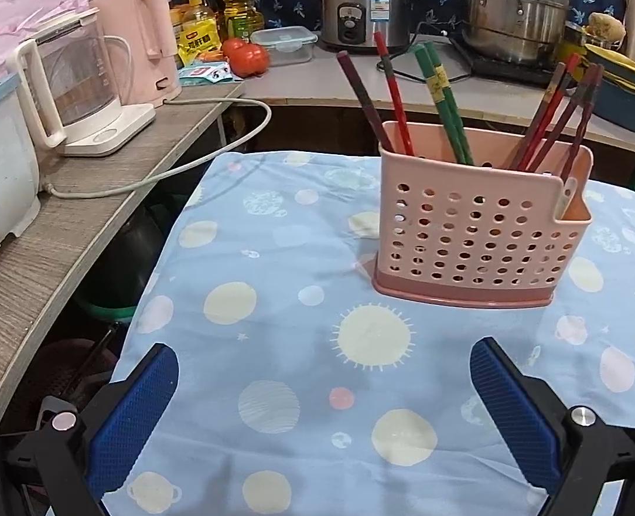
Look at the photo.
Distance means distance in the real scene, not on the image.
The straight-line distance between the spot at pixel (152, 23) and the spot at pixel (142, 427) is 60.2 cm.
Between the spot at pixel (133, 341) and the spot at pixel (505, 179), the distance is 34.9 cm.
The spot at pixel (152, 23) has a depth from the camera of 44.9 cm.
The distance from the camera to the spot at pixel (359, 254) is 37.0 cm.
